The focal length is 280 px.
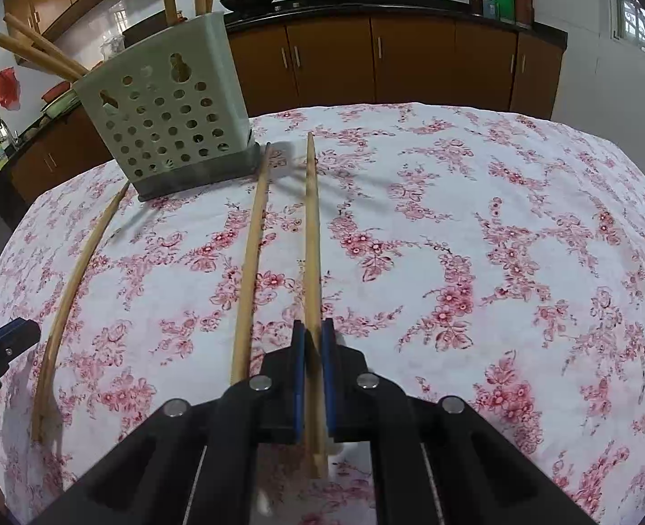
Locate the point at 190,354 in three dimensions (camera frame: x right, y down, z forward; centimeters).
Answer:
(-7.1, 5.0, 13.2)

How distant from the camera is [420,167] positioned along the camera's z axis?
214mm

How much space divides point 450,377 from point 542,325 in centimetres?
6.6

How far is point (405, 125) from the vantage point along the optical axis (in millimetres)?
264

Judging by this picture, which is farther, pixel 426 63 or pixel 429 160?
pixel 426 63

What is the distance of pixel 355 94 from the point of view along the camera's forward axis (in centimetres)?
118.5

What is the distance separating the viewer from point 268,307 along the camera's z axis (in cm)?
14.6

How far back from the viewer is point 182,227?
19.7 centimetres

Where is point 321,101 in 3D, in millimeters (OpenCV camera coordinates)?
(3, -801, 1214)

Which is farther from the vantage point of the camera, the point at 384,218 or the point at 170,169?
the point at 170,169

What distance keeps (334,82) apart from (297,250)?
1298 millimetres

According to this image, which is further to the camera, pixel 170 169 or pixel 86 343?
pixel 170 169

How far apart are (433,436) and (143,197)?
0.297 metres

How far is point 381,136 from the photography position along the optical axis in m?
0.251

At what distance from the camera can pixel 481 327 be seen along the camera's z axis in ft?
0.406

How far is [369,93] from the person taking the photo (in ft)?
3.860

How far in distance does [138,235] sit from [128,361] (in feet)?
0.387

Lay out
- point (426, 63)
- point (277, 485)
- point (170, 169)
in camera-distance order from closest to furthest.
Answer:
point (277, 485) < point (170, 169) < point (426, 63)

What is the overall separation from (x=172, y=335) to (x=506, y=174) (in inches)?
11.36

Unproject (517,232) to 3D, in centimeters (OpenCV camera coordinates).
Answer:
(13.7, -2.0, 15.9)

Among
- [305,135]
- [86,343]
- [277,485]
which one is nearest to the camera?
[277,485]

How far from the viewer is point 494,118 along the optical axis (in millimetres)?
279

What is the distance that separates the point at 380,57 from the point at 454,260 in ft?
4.309
